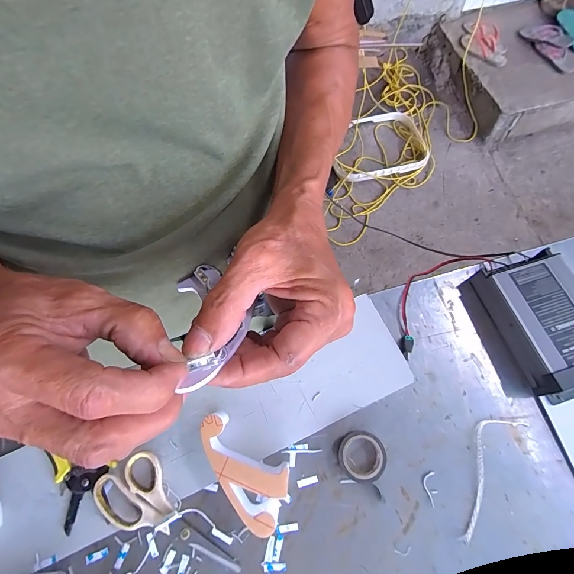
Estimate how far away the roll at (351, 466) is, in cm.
40.5
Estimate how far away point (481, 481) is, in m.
0.404
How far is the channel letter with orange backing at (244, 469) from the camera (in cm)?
39.3
